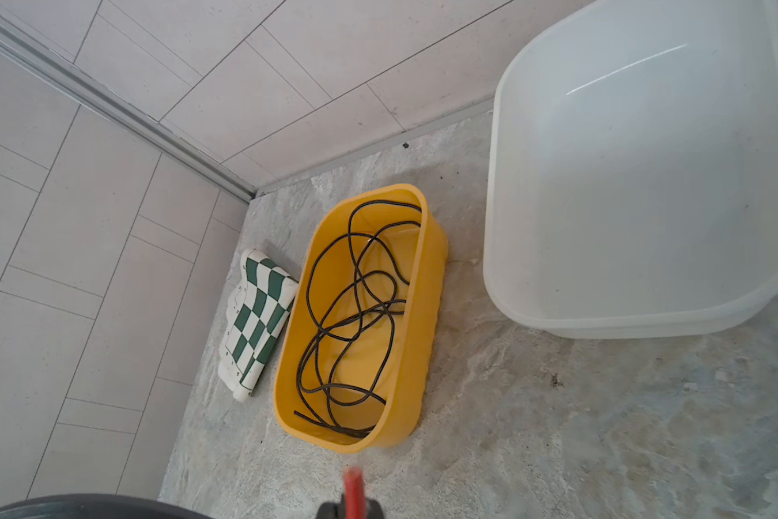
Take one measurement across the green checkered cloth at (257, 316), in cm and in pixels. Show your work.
Real span ≈ 19.3 cm
Edge pixels: (236, 399), (272, 260)
Span in the image = √((272 − 236)² + (399 − 260)²) = 144 px
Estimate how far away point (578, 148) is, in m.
0.34
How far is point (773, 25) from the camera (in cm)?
21.5
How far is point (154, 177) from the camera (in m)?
0.71
